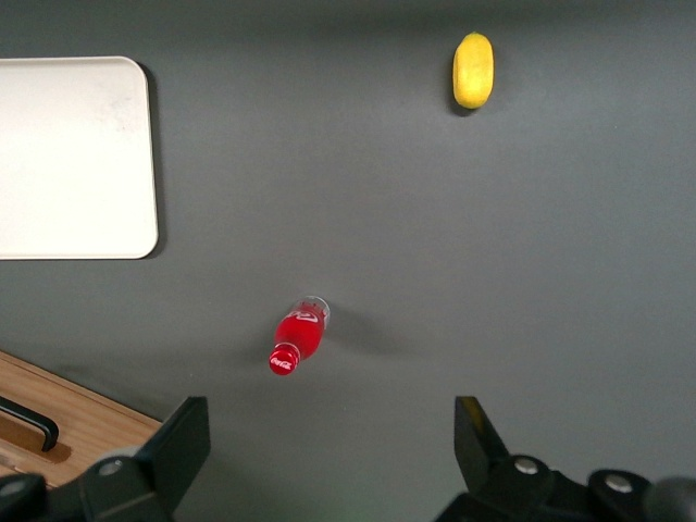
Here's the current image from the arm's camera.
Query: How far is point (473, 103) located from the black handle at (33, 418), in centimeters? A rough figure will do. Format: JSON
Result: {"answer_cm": 67}
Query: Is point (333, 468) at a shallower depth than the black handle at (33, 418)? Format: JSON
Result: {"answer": false}
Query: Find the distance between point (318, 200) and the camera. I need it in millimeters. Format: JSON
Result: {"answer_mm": 574}
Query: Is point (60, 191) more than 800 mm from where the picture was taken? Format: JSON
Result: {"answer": false}
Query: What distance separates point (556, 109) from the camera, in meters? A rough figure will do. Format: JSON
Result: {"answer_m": 0.55}
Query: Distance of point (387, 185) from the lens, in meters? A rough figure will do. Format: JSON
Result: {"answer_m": 0.57}
